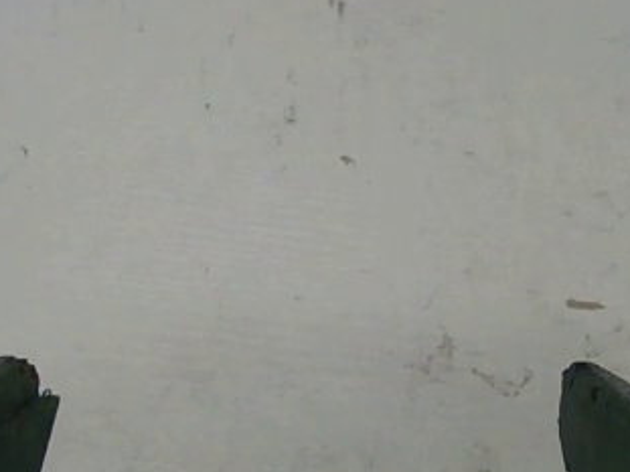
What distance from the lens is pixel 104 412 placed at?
0.269 meters

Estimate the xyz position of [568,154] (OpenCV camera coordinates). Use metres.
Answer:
(0.094, -0.030, 0.326)

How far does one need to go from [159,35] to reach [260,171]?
0.245ft

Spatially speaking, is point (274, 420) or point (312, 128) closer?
point (274, 420)

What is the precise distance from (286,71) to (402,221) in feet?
0.255

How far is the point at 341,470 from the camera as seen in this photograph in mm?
263

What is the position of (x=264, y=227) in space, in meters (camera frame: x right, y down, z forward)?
(-0.017, -0.002, 0.305)

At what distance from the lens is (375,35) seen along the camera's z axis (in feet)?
1.150

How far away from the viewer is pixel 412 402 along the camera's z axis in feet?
0.902

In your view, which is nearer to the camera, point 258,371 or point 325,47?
point 258,371

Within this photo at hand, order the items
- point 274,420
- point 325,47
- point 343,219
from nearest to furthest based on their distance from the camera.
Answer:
point 274,420
point 343,219
point 325,47

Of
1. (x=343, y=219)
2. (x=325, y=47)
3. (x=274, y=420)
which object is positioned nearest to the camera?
(x=274, y=420)

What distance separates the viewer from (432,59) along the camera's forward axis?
34.6 cm

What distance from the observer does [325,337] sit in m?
0.285

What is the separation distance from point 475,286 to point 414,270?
21 millimetres

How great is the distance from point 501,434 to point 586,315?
53 mm

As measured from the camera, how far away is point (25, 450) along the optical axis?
138 millimetres

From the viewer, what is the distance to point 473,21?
1.172 ft

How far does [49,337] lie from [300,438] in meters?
0.087

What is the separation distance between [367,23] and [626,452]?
26.6 centimetres

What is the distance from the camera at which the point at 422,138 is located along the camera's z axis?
32.7cm

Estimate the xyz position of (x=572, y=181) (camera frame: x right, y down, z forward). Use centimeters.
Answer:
(9.4, -2.0, 32.0)

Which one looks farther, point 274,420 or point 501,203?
point 501,203
